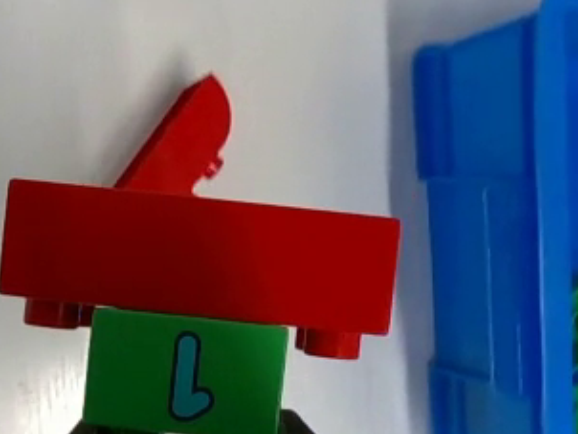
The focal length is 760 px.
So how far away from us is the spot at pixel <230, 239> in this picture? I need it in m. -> 0.120
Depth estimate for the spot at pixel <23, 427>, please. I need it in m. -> 0.265
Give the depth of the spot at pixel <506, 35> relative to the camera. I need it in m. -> 0.270
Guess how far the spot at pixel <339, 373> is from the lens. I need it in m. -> 0.315
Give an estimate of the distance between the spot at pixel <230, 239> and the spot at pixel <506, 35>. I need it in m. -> 0.182
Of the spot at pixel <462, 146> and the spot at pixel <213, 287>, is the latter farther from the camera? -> no
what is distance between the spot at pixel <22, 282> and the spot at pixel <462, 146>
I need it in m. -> 0.215
